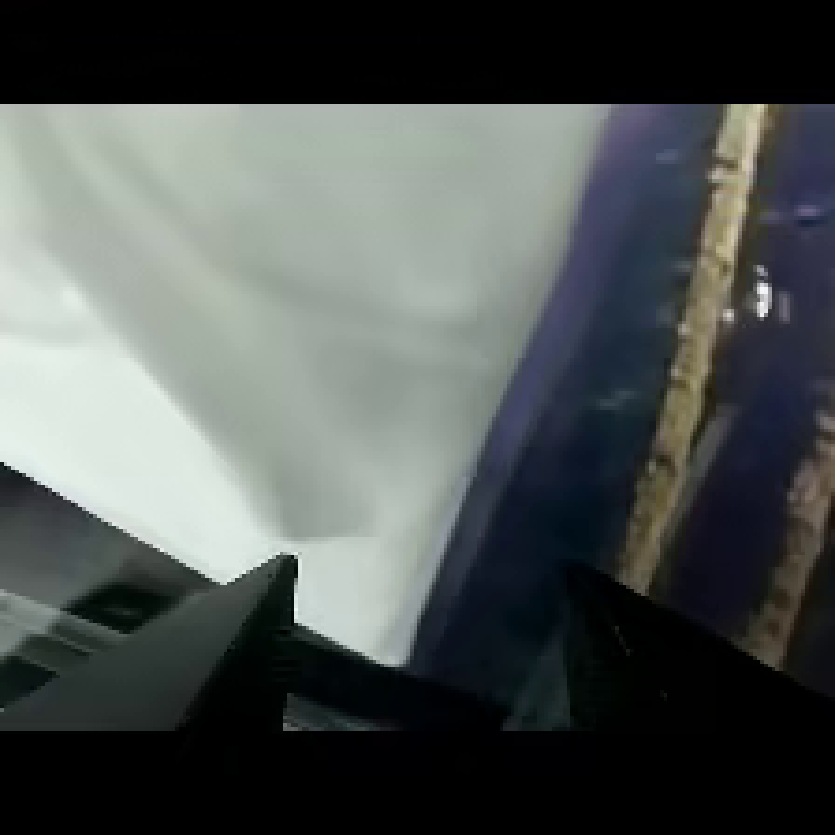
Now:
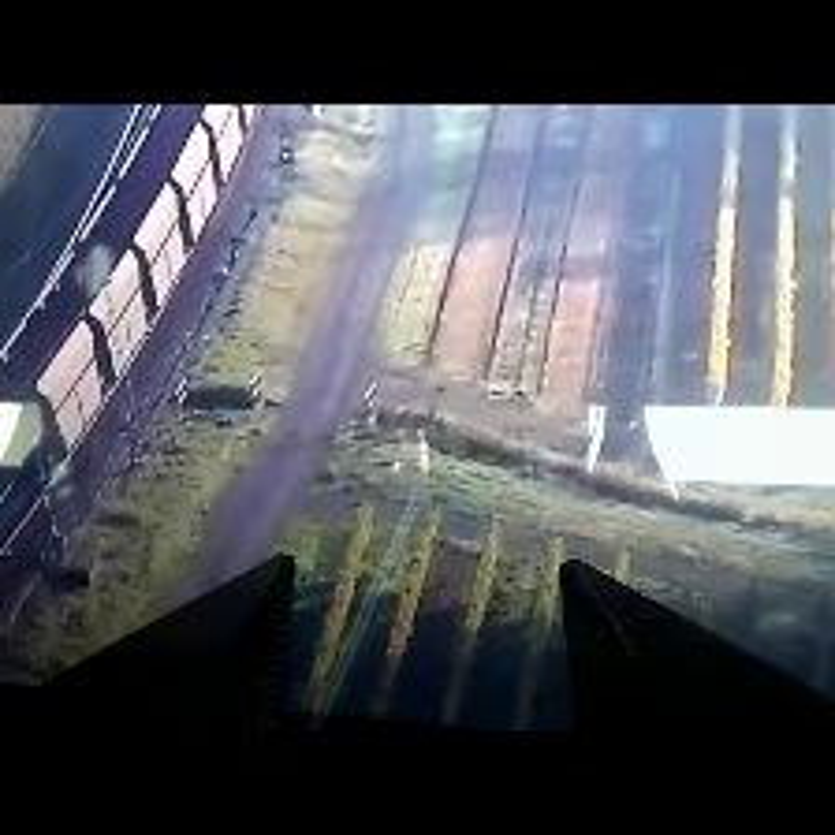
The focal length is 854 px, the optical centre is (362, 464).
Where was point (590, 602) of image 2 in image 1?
on the gripper
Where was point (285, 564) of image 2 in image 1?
on the gripper
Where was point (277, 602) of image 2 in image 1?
on the gripper
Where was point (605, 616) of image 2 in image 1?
on the gripper
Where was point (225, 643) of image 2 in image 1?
on the gripper
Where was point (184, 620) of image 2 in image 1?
on the gripper
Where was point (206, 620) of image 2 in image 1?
on the gripper
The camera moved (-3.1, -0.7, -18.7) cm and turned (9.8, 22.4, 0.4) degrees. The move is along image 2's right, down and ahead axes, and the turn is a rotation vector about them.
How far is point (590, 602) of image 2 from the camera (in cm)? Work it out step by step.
Same point in image 1: it moves with the camera, so can't triangulate
Estimated depth ≈ 14.4 cm
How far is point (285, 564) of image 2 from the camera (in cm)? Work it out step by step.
Same point in image 1: it moves with the camera, so can't triangulate
Estimated depth ≈ 15.9 cm
